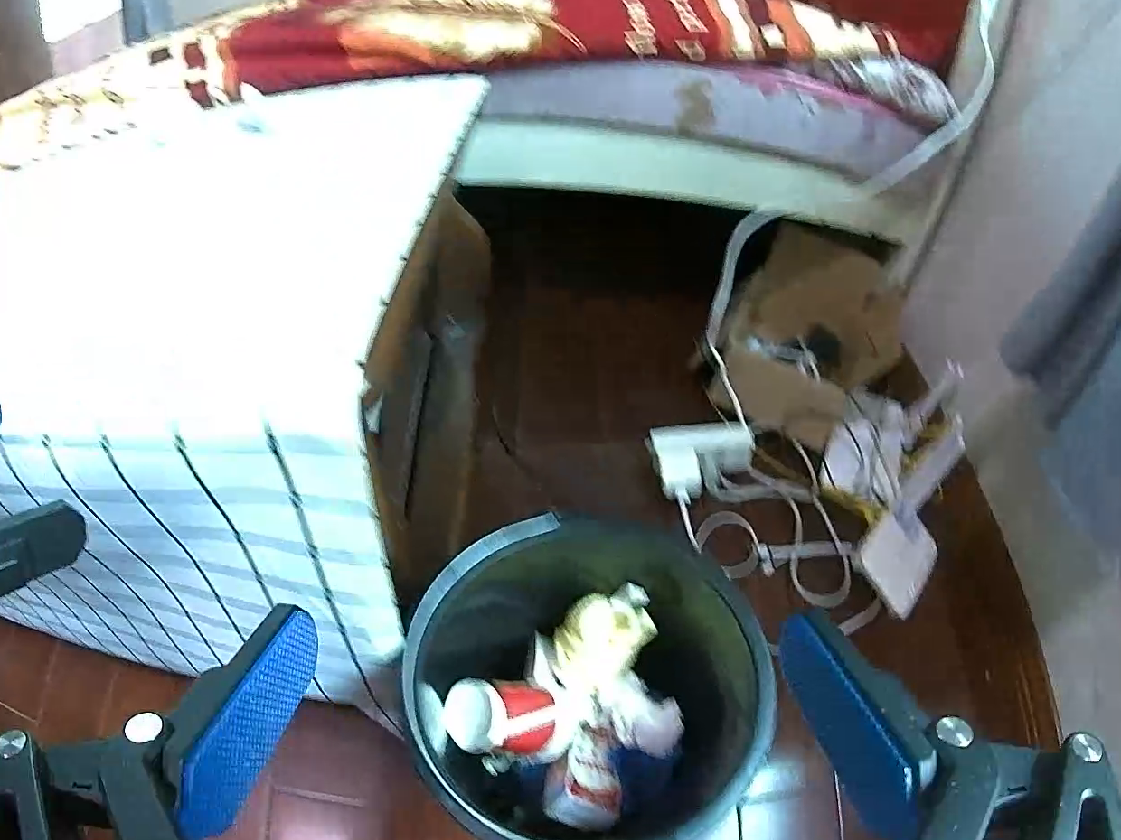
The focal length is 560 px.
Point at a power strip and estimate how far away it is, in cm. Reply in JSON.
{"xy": [700, 451], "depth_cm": 69.3}
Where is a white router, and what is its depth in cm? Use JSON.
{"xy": [899, 550], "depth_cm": 61.8}
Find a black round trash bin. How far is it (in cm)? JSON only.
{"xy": [749, 695], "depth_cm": 32.6}
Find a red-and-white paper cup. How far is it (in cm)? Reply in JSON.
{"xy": [505, 722], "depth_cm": 36.3}
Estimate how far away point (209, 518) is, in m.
0.243
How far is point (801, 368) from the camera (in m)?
0.771
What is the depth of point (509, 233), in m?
1.086
